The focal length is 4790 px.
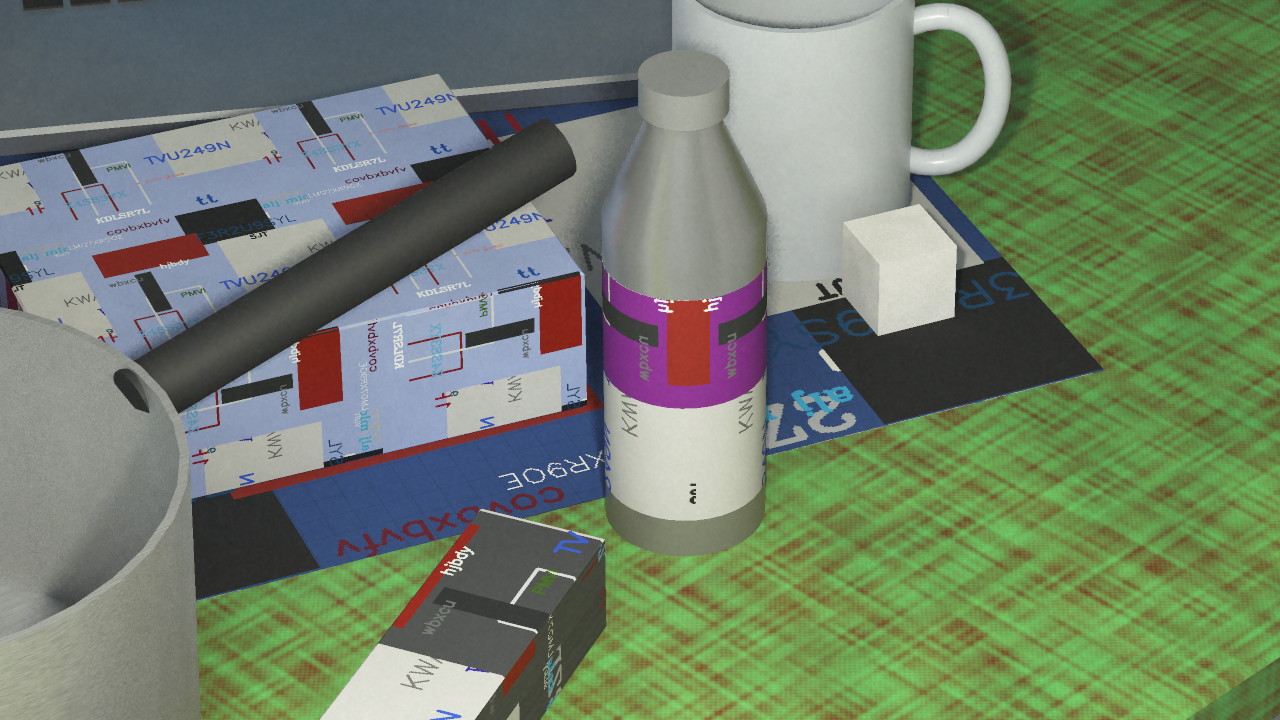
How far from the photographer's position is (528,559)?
1.574 metres

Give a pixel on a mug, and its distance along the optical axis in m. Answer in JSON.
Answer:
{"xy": [834, 110], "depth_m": 1.739}

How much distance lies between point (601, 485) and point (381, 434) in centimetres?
8.0

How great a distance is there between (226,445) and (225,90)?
0.829ft

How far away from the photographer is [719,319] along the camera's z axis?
1.586m

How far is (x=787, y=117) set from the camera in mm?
1738

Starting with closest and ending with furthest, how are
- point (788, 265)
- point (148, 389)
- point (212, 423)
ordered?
point (148, 389)
point (212, 423)
point (788, 265)

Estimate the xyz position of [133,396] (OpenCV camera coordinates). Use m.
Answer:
(-0.162, 0.012, 1.533)

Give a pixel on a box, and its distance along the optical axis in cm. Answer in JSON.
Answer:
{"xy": [261, 213], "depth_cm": 171.3}

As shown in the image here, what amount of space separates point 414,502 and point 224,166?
0.159 m

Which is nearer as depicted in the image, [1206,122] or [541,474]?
[541,474]

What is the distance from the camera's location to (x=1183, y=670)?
1583 millimetres

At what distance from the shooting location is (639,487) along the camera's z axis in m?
1.627

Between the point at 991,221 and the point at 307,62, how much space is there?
283 millimetres

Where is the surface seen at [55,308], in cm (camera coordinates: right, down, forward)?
(-20.3, -1.8, 166.4)

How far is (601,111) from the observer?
188.0 cm

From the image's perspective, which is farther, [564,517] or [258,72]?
[258,72]

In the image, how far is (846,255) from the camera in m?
1.759

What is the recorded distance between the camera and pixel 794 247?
1770 millimetres
